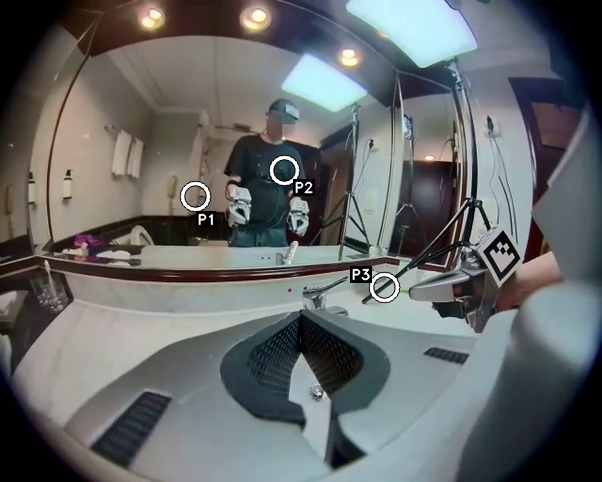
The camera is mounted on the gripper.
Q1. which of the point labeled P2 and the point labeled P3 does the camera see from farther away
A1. The point labeled P2

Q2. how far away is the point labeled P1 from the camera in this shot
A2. 1585 millimeters

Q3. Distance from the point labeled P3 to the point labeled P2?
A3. 858 millimeters

